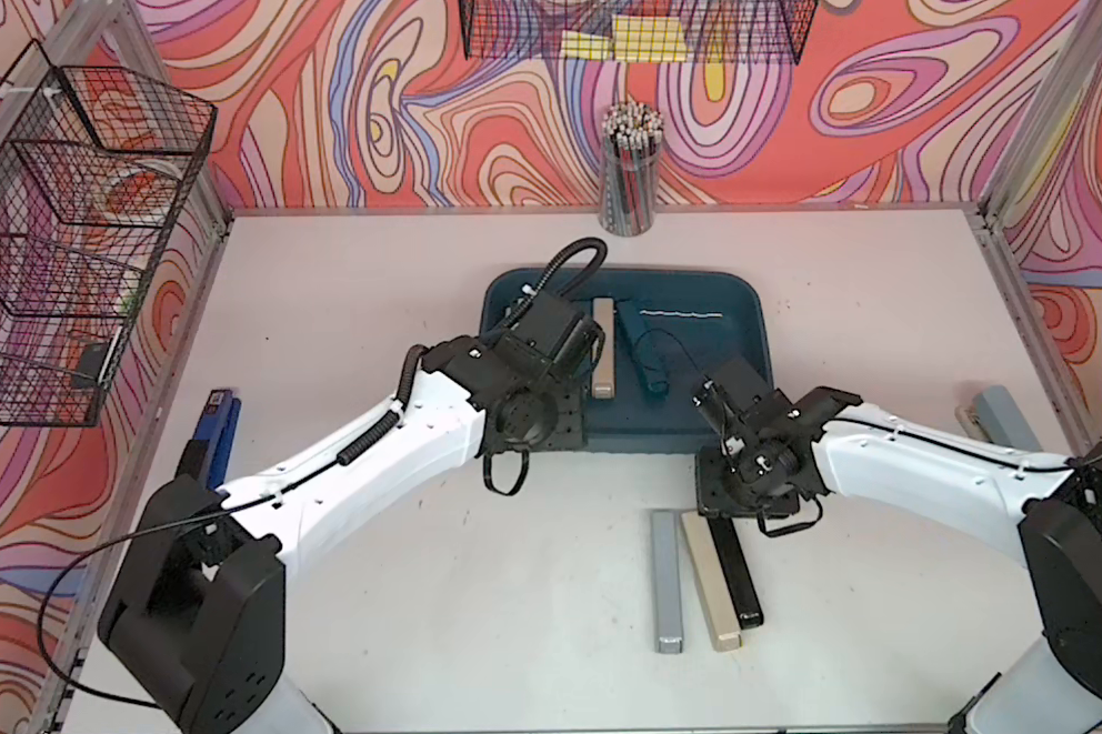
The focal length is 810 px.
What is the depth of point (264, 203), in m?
1.251
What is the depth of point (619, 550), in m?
0.898
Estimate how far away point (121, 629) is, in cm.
46.0
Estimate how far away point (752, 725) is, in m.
0.799
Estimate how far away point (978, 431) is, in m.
0.975
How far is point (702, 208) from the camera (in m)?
1.262
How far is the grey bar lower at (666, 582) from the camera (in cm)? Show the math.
Endpoints: (665, 508), (668, 655)
Real size ≈ 14.7 cm
Size in the image = sqrt((668 - 665)^2 + (655 - 508)^2) = 147 px
Distance = focal length * real size / size in the image = 810 * 14.7 / 147 = 81.0 cm
